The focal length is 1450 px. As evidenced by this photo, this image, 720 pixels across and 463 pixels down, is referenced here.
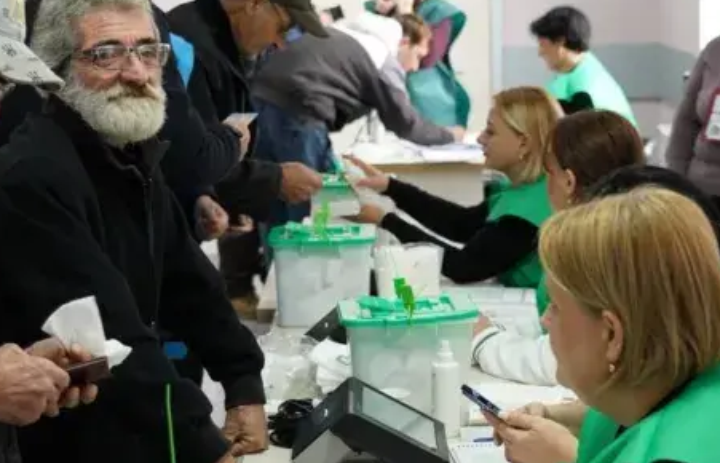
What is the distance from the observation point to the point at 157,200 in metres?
2.38

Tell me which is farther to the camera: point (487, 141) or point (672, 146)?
point (672, 146)

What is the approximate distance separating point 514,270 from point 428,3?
10.2 ft

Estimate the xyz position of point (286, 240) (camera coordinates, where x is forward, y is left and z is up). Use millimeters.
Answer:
(3594, 182, -22)

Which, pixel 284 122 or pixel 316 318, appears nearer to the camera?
pixel 316 318

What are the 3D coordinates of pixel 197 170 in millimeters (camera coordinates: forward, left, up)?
(3273, 368, 139)

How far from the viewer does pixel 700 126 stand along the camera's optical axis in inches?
204

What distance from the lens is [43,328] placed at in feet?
6.20

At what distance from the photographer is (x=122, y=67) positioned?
7.30ft

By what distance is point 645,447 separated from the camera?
1370 mm

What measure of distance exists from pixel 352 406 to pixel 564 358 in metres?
0.85

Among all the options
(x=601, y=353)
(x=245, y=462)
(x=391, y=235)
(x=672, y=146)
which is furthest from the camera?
(x=672, y=146)

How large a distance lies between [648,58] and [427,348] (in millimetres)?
7536

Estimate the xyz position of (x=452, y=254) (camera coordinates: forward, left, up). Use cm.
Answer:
(407, -26, -7)

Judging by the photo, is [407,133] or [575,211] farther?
[407,133]

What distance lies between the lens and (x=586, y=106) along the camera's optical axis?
499 centimetres

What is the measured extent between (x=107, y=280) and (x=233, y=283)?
3.80 meters

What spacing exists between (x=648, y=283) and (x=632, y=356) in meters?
0.08

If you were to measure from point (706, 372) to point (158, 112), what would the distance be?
1082 mm

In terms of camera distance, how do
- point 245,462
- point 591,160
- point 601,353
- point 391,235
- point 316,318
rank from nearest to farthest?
point 601,353
point 245,462
point 591,160
point 316,318
point 391,235

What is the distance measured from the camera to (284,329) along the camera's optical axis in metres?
3.63

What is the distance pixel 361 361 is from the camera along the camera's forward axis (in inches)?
105

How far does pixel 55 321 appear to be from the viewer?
1858 millimetres
